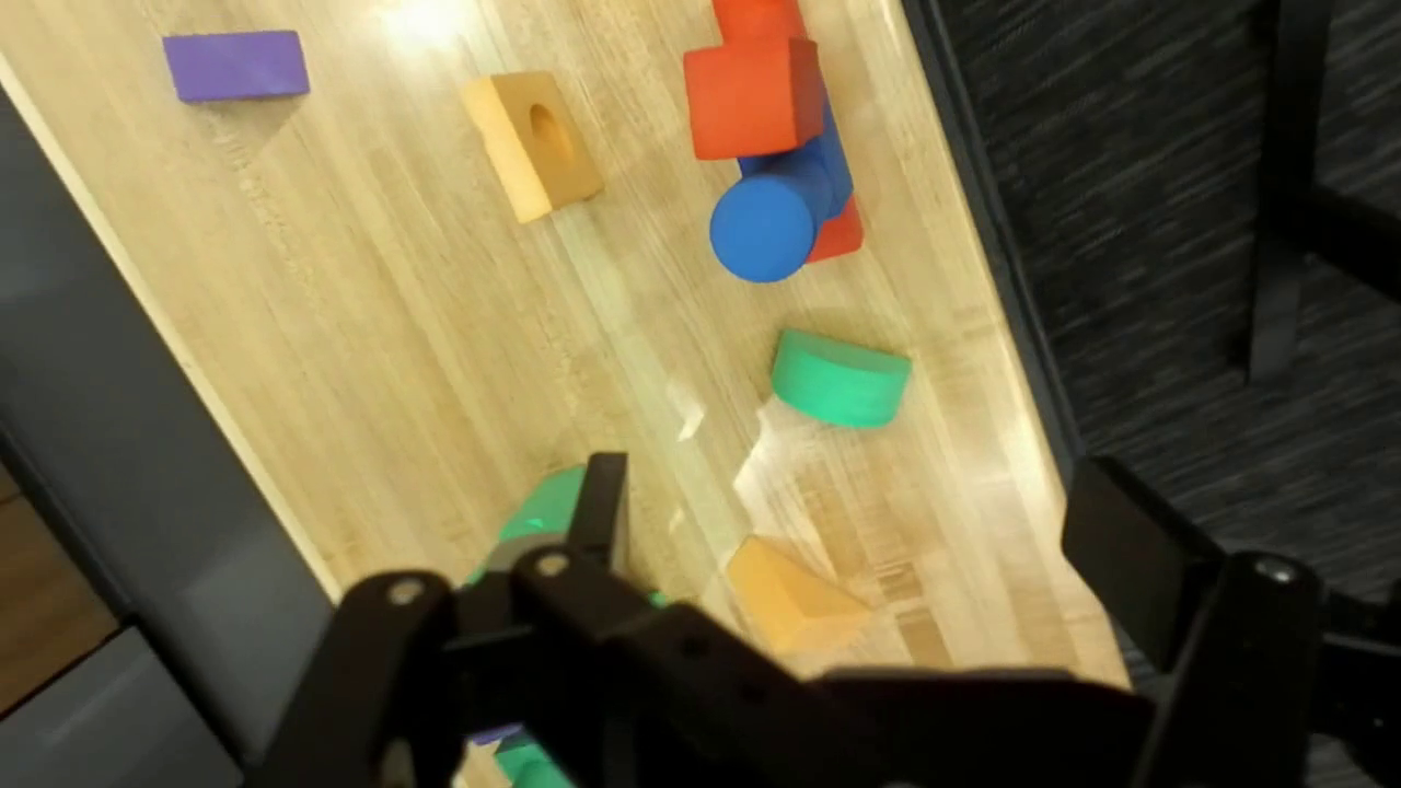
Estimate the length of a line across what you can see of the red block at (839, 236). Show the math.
Real size ≈ 3.4 cm
Edge pixels: (813, 262), (859, 218)
Size in pixels = √((859 − 813)² + (262 − 218)²) = 64 px
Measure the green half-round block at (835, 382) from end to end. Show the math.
Real size ≈ 7.8 cm
Edge pixels: (774, 366), (900, 399)
Size in pixels = √((900 − 774)² + (399 − 366)²) = 130 px
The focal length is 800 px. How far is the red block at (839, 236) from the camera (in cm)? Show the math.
Depth = focal length × real size / size in pixels = 800 × 3.4 / 64 = 42.5 cm
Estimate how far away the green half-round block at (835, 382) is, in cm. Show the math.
Depth = focal length × real size / size in pixels = 800 × 7.8 / 130 = 48.0 cm
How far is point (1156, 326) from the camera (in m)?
1.403
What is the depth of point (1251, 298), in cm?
129.1
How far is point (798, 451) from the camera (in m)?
0.531
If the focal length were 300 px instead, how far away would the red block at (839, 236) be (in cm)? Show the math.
Depth = focal length × real size / size in pixels = 300 × 3.4 / 64 = 15.9 cm
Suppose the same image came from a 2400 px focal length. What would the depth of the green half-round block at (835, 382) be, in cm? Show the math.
Depth = focal length × real size / size in pixels = 2400 × 7.8 / 130 = 144.0 cm
